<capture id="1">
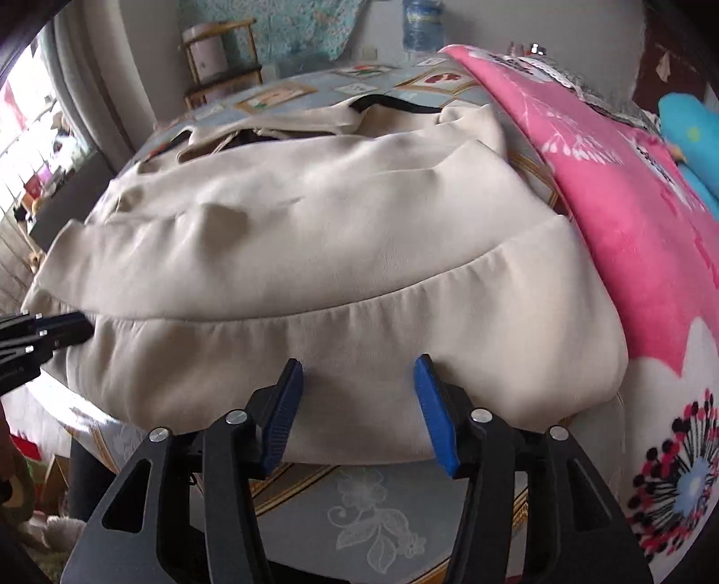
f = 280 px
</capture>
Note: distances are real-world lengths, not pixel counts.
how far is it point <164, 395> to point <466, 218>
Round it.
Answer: A straight line from point <164, 395> to point <466, 218> would be 18 centimetres long.
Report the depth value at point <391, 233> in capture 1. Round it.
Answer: The distance from the camera to point <391, 233> in capture 1 is 14 centimetres.
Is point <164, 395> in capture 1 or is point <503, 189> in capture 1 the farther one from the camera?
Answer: Of the pair point <164, 395> in capture 1 and point <503, 189> in capture 1, the one farther out is point <503, 189> in capture 1.
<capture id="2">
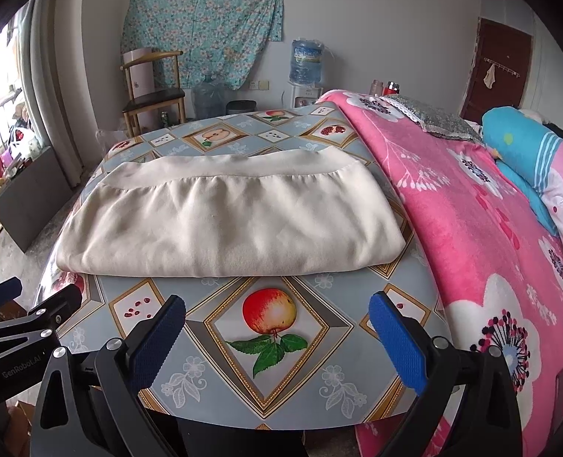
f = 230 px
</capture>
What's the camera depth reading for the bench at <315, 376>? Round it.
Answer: Measured from the camera, the bench at <315, 376> is 18 centimetres away.
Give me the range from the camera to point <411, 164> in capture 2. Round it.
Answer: The scene depth at point <411, 164> in capture 2 is 42 centimetres.
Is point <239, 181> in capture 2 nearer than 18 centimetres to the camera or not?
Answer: No
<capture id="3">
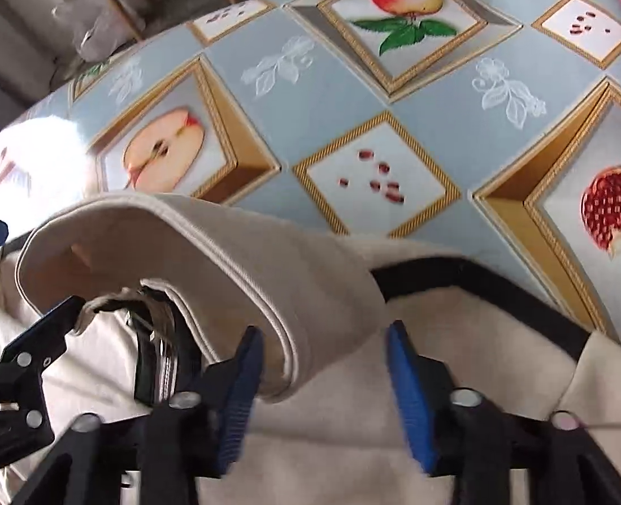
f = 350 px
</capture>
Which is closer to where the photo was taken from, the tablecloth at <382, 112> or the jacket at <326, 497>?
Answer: Between the tablecloth at <382, 112> and the jacket at <326, 497>, the one closer to the camera is the jacket.
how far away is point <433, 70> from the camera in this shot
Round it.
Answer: The distance from the camera to point <433, 70> comes out to 19 centimetres.
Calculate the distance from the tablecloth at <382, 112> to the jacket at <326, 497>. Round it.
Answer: The segment joining the tablecloth at <382, 112> and the jacket at <326, 497> has a length of 21 centimetres.
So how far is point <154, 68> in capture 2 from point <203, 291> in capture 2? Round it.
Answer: Straight-line distance, point <154, 68> in capture 2 to point <203, 291> in capture 2: 204 centimetres.
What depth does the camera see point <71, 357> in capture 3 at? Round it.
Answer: Point <71, 357> in capture 3 has a depth from the camera of 19 centimetres.
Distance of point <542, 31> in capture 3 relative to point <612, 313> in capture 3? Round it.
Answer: Taking depth into account, point <612, 313> in capture 3 and point <542, 31> in capture 3 are 20 centimetres apart.
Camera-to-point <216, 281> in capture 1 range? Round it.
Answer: Point <216, 281> in capture 1 appears at a camera distance of 14 centimetres.
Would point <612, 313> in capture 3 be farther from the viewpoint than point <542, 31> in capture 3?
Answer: No
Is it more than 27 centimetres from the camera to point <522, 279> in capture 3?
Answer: No
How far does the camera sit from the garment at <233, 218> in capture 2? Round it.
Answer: The garment at <233, 218> in capture 2 is at a depth of 28 centimetres.
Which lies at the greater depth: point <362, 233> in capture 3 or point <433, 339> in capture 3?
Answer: Measured from the camera, the farther of point <362, 233> in capture 3 and point <433, 339> in capture 3 is point <362, 233> in capture 3.
